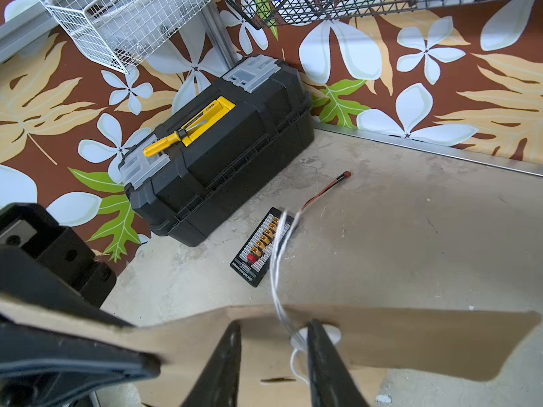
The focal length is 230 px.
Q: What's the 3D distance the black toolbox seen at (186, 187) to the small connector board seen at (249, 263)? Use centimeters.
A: 17.9 centimeters
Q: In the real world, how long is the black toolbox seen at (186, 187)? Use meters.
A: 0.386 meters
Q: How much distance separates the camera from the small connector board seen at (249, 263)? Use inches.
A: 17.1 inches
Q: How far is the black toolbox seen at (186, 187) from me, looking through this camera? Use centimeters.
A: 42.5 centimeters
